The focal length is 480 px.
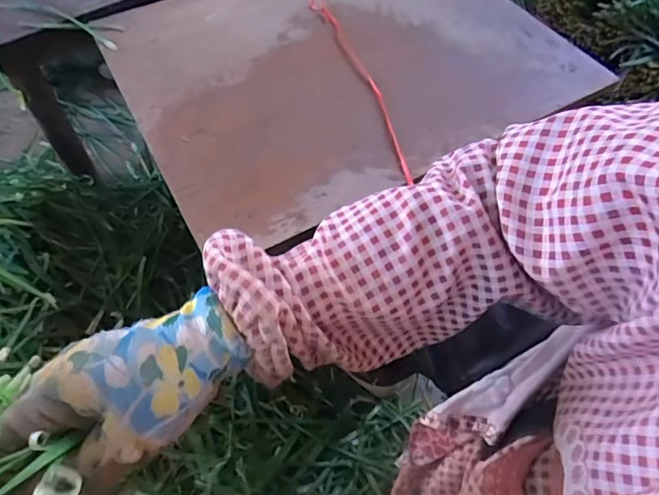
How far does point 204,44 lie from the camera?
0.636 metres

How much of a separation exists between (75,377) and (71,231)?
55.3 centimetres

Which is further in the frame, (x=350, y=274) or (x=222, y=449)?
(x=222, y=449)

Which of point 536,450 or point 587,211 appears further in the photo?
point 536,450

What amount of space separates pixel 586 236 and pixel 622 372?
9.3cm

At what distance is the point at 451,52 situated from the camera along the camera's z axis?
0.660 metres

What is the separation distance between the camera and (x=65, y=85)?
1.123 meters

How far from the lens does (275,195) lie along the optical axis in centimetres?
51.1

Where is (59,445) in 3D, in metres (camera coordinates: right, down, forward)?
(-0.131, 0.095, 0.235)

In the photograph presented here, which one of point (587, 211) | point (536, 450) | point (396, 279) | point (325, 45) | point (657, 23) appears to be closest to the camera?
point (587, 211)

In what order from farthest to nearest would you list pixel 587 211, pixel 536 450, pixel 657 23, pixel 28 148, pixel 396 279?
1. pixel 28 148
2. pixel 657 23
3. pixel 536 450
4. pixel 396 279
5. pixel 587 211

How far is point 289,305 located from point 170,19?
22.74 inches

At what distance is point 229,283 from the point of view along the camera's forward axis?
253 millimetres

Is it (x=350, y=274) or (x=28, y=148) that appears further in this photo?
(x=28, y=148)

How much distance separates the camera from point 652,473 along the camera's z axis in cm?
22.5

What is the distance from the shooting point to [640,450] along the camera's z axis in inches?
9.08

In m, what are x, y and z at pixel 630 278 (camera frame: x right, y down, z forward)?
(0.147, 0.014, 0.240)

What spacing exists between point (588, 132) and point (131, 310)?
2.142 ft

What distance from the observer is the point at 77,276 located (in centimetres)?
69.3

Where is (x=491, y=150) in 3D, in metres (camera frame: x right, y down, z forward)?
(0.099, -0.060, 0.292)

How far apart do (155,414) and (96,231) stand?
1.861 ft

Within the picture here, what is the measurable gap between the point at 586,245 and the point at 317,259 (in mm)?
136

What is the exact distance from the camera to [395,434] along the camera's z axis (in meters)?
0.762
